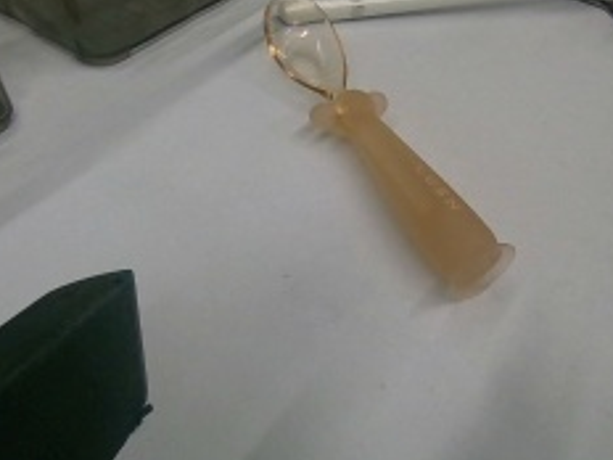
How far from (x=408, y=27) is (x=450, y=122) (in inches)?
2.39

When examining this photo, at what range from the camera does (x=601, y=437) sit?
0.130 metres

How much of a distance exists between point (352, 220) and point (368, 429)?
0.064m

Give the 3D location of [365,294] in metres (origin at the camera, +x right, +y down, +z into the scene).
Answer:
(0.016, 0.018, 0.155)

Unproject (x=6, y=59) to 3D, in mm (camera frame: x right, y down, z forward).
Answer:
(-102, -58, 211)

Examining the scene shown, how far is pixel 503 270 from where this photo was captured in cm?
16.1

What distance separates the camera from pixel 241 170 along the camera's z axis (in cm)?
18.2

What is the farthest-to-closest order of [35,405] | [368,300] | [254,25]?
1. [254,25]
2. [368,300]
3. [35,405]

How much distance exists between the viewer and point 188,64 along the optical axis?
0.704 feet

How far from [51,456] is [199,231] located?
3.90 inches

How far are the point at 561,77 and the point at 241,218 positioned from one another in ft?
0.475

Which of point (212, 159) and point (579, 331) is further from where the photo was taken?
point (212, 159)

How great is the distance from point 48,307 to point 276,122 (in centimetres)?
12.9

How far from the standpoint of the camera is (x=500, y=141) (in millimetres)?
197

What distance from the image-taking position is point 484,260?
150mm

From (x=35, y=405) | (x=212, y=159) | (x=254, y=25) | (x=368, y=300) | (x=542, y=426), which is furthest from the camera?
(x=254, y=25)

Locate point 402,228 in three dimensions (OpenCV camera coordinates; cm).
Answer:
(2.9, 0.0, 16.9)

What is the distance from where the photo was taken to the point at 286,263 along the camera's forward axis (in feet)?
0.526

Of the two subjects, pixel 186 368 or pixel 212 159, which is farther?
pixel 212 159

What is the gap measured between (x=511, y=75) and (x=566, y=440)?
0.481 feet

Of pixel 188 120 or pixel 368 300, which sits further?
pixel 188 120

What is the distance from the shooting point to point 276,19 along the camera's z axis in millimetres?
236

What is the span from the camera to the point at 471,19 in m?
0.247
